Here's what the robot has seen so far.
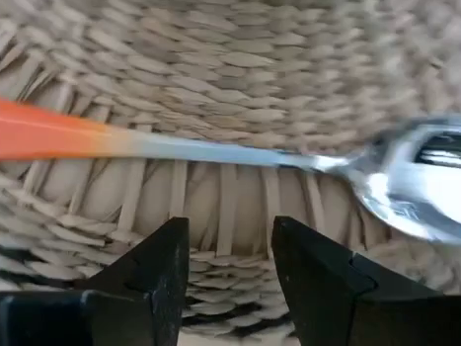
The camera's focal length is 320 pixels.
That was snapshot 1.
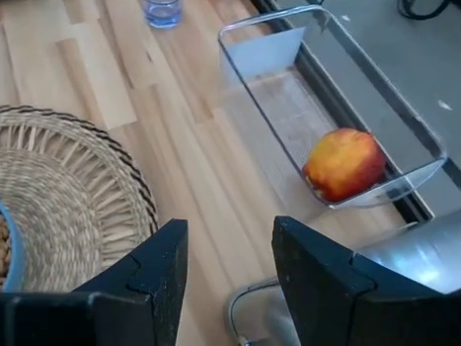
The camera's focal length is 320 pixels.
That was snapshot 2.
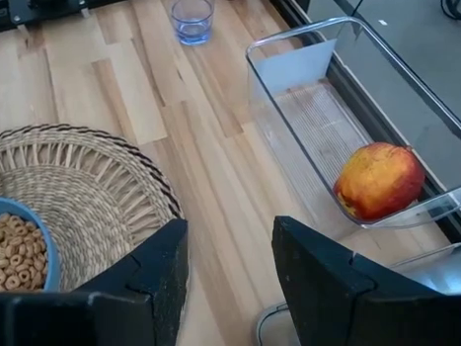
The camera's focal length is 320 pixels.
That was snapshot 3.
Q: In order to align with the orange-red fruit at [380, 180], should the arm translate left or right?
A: right
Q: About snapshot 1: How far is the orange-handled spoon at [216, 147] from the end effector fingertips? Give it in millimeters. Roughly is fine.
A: 27 mm
